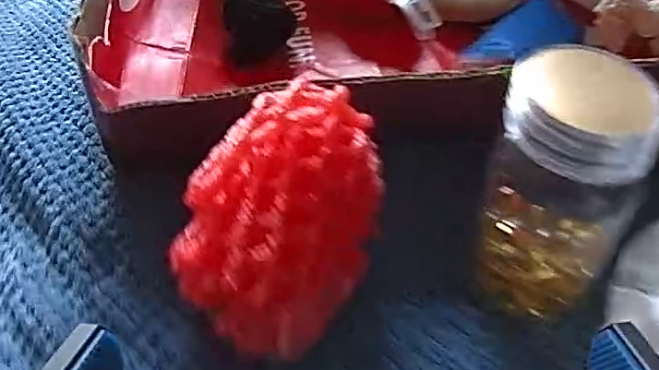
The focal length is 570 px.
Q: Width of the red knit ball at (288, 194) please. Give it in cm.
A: Something like 5 cm.
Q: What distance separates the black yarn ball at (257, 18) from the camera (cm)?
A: The depth is 24 cm.
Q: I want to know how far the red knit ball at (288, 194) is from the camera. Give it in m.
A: It's about 0.14 m away.
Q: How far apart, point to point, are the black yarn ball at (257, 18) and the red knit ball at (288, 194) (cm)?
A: Around 13 cm, point to point.
